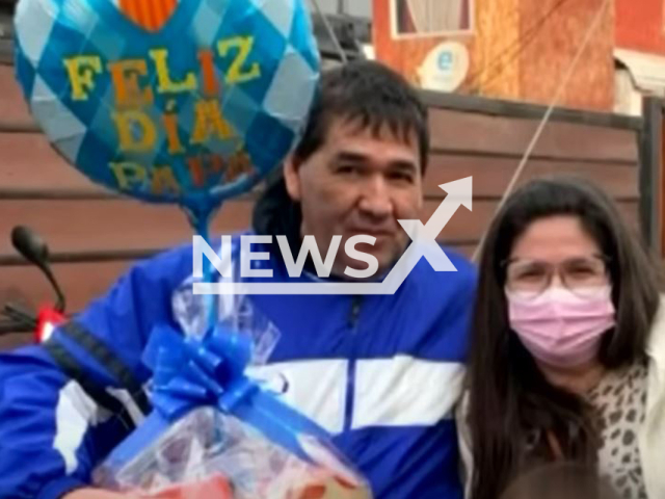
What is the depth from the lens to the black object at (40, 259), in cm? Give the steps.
Opposite edges: (13, 228), (65, 306)
Actual span parallel to the image plane: about 27.1 cm
Span in the image = sqrt((65 - 13)^2 + (306 - 228)^2) = 94 px
Focal length: about 1300 px
Depth = focal length * actual span / span in the image = 1300 * 27.1 / 94 = 374.8 cm
